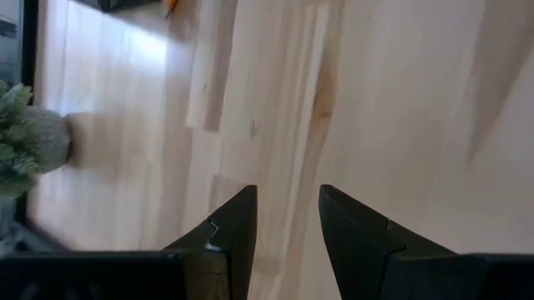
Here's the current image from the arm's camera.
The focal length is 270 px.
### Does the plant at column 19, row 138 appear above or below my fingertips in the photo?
In the photo, the plant at column 19, row 138 is above the fingertips.

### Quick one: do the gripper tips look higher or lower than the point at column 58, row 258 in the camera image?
The gripper tips are higher in the camera image.

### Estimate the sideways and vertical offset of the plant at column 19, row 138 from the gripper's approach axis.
It's 11.8 inches to the left and 1.4 inches down.

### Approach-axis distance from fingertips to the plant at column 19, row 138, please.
7.8 inches.

